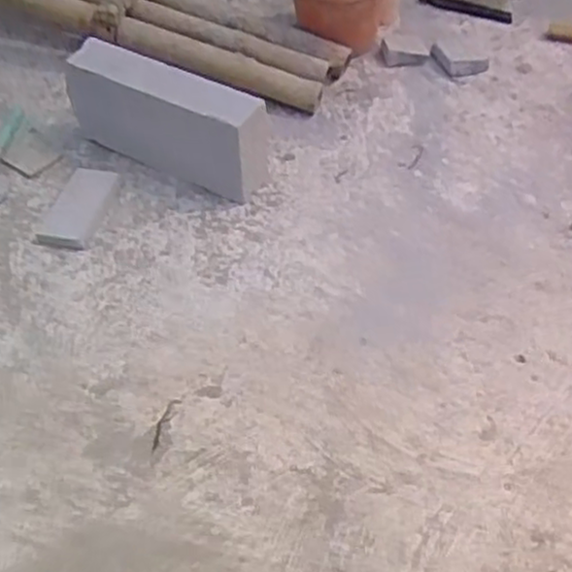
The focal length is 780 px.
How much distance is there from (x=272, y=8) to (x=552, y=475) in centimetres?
165.5

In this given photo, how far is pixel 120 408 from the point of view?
1.391 meters

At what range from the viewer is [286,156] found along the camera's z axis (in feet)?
6.049

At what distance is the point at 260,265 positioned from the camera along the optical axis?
63.22 inches

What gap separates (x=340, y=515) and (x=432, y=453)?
0.193 metres

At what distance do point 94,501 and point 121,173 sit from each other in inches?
32.66

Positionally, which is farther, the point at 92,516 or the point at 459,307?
the point at 459,307

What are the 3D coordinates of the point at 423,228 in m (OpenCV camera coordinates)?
(0.292, -0.121, 1.649)

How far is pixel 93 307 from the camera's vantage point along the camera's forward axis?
61.30 inches

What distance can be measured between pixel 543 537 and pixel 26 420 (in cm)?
90.1

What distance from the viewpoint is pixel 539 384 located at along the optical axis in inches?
53.84

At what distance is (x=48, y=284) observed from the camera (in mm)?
1608

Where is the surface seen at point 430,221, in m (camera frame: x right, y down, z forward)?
(0.309, -0.136, 1.665)

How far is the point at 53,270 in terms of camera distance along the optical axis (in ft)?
5.349

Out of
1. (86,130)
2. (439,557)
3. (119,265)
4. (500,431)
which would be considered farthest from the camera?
(86,130)

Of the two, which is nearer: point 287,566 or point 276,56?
point 287,566

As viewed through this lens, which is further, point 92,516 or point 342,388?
point 342,388

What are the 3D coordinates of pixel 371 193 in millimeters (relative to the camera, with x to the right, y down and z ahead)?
(189, -203, 1731)

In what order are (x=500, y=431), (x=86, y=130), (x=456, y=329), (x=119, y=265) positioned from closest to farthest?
(x=500, y=431) → (x=456, y=329) → (x=119, y=265) → (x=86, y=130)

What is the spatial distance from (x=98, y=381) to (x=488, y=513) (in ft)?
2.384

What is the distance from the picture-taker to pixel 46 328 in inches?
59.82

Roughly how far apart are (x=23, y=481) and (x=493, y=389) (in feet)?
2.704

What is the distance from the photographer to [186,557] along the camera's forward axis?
1189 mm
